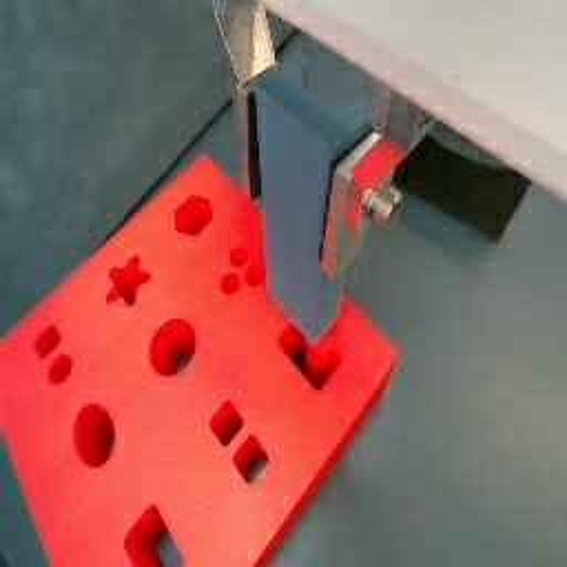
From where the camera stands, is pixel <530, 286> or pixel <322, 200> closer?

Pixel <322, 200>.

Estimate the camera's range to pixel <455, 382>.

28.1 centimetres.

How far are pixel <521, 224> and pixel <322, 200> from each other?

31.1 centimetres.

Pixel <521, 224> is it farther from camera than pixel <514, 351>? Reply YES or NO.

YES.

